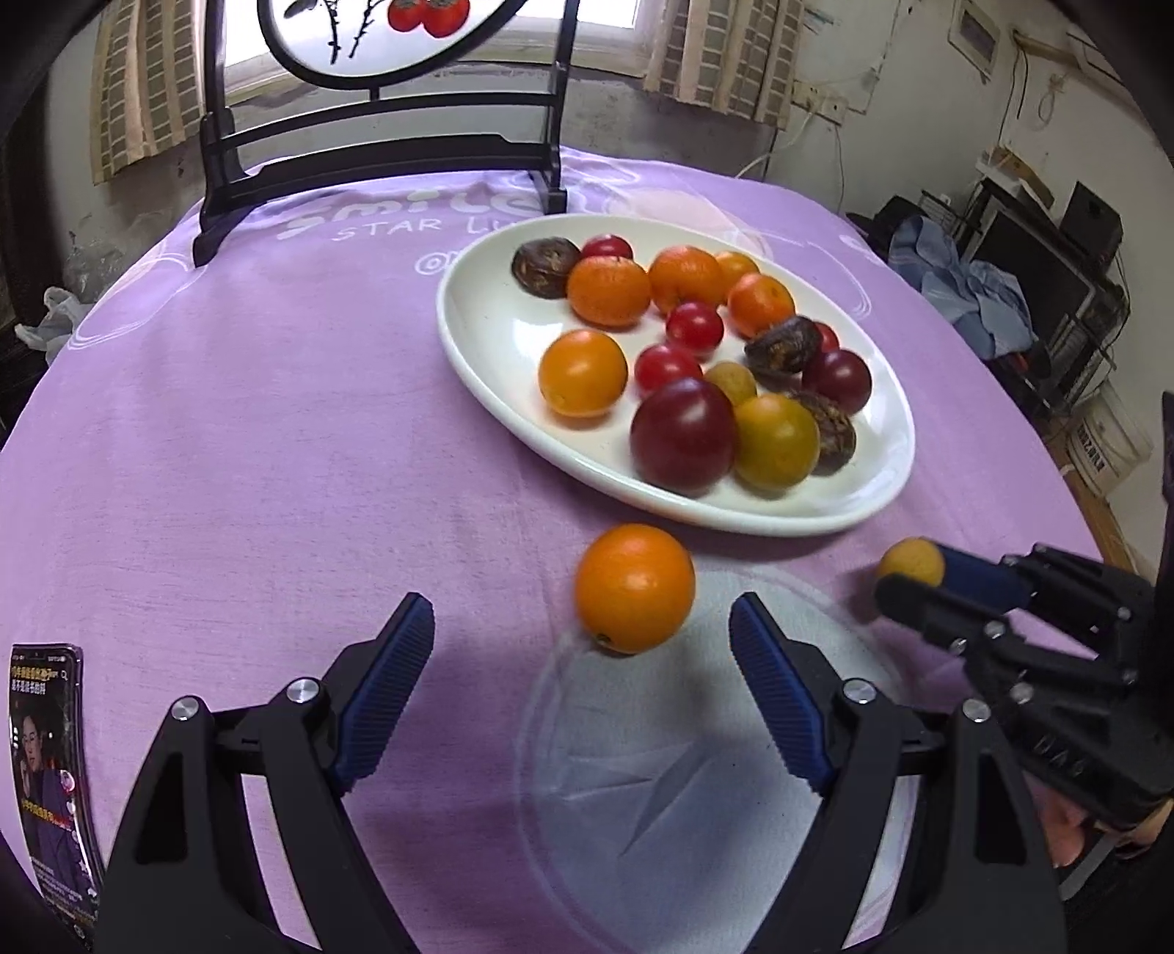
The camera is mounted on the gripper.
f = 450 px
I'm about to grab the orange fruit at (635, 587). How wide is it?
Just about 3.7 centimetres.
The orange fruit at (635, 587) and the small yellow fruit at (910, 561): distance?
It's about 10.7 centimetres.
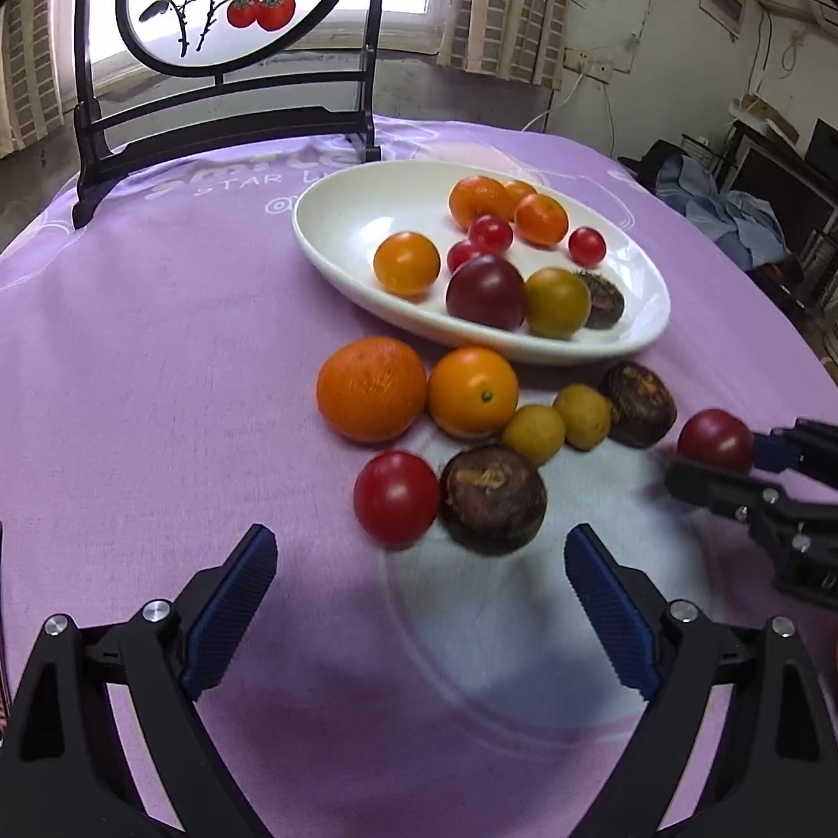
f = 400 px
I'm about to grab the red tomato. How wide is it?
Just about 2.9 centimetres.
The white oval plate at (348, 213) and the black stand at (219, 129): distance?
It's about 26.8 centimetres.
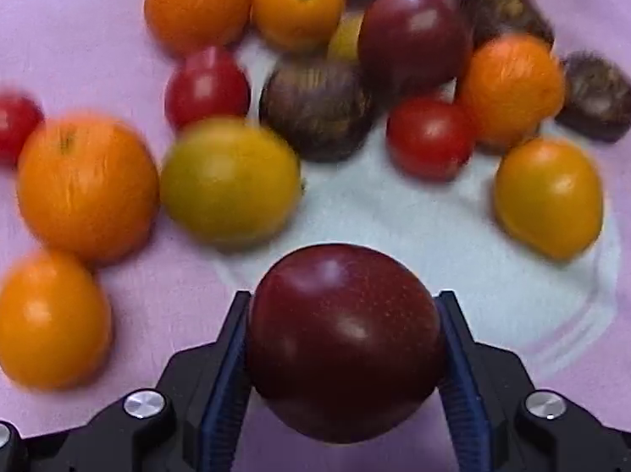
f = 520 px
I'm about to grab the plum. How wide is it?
Just about 4.0 centimetres.
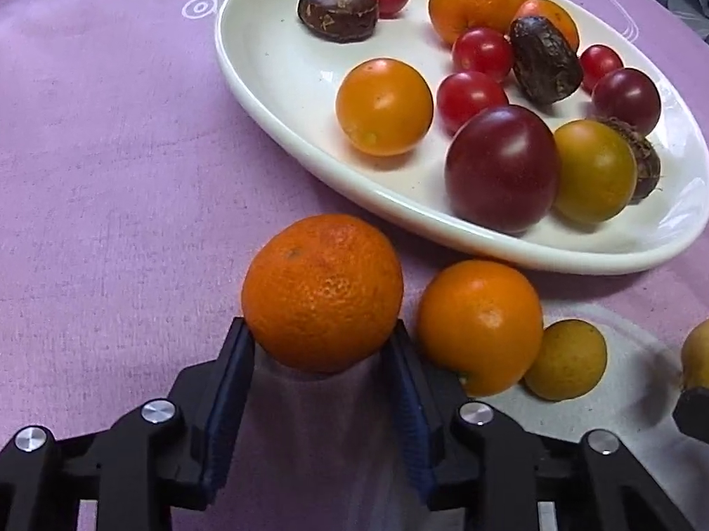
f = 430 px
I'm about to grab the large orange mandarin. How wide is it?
Just about 4.2 centimetres.
